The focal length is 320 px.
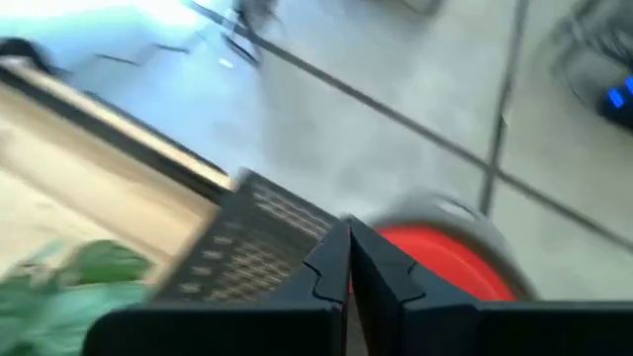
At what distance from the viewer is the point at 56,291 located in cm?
23.4

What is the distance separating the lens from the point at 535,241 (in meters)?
1.795

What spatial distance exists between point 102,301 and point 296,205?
17.6cm

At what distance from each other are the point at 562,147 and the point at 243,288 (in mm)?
2757

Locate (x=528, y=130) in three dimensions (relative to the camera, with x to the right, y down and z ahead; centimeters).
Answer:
(149.4, -34.6, 230.7)

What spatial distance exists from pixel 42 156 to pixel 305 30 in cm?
186.2

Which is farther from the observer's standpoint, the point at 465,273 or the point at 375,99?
the point at 375,99

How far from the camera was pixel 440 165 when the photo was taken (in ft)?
5.875

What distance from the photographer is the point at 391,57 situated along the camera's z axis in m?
2.146

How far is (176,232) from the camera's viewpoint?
0.409m

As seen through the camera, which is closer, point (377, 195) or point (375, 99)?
point (377, 195)

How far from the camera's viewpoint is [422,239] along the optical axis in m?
0.254

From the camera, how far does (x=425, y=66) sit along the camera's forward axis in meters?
2.223

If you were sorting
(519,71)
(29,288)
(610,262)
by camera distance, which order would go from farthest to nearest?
(519,71) → (610,262) → (29,288)

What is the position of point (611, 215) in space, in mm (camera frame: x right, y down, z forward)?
(1918, 249, 2104)

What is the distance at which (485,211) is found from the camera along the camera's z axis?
5.865 ft

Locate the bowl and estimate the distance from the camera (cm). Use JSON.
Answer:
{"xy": [450, 266], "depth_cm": 24.6}

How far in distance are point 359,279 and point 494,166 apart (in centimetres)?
214.5
